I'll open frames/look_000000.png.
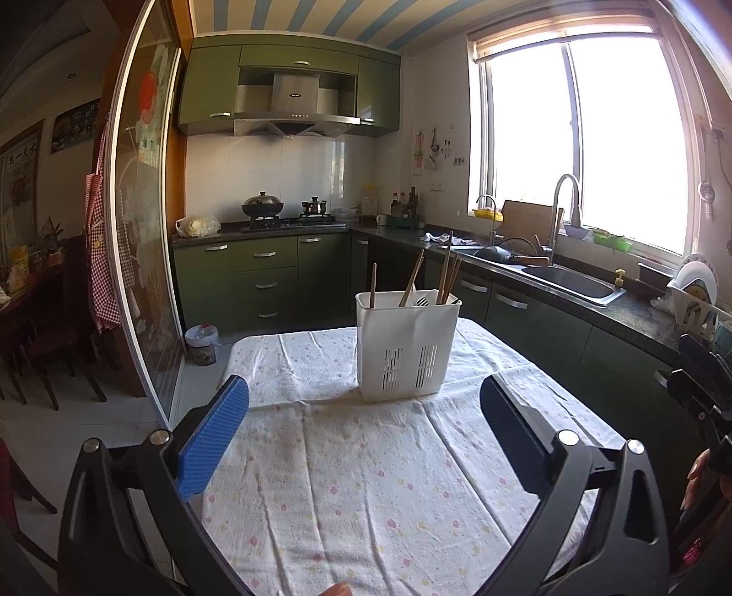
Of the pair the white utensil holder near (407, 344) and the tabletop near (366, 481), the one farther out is the white utensil holder.
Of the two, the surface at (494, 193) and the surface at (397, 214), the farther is the surface at (397, 214).
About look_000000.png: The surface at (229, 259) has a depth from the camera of 1.73 meters.
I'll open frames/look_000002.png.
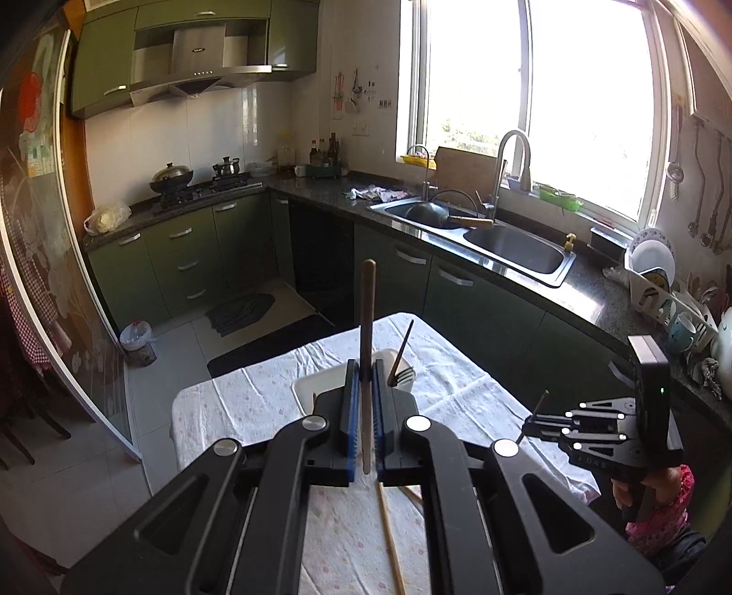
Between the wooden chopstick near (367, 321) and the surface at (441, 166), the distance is 1.42 meters.
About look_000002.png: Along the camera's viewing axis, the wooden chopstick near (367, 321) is 0.13 meters out.
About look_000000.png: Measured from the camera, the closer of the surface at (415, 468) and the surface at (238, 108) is the surface at (415, 468).
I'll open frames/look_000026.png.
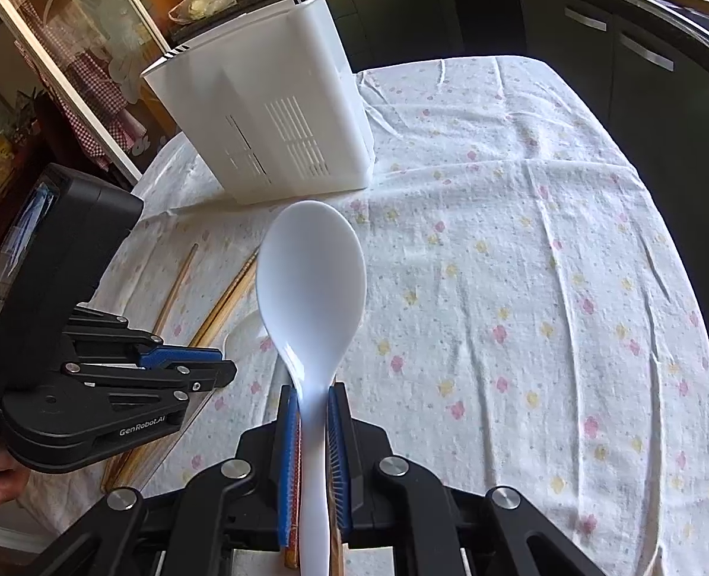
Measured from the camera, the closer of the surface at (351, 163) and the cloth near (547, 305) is the cloth near (547, 305).
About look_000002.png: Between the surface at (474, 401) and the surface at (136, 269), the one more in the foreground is the surface at (474, 401).
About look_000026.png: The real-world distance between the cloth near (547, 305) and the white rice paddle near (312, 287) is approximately 0.14 meters.
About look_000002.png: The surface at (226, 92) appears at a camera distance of 1.55 meters.
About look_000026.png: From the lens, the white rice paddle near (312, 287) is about 0.14 meters away.
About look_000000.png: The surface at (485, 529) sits 0.20 meters from the camera.
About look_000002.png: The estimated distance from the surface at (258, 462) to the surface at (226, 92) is 2.46 meters.
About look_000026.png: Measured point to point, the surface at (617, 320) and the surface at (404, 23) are 1.86 meters apart.
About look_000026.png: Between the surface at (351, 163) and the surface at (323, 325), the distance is 0.18 meters.
